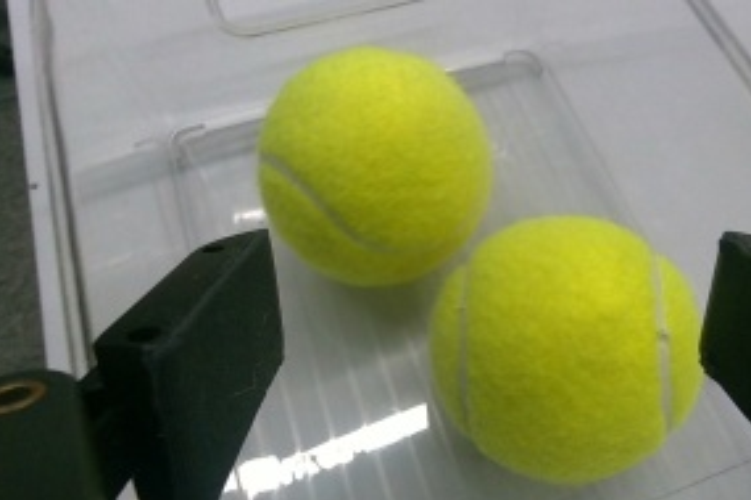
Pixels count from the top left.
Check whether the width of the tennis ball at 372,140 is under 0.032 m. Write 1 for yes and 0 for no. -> 0
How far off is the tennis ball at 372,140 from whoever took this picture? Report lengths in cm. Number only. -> 13.9
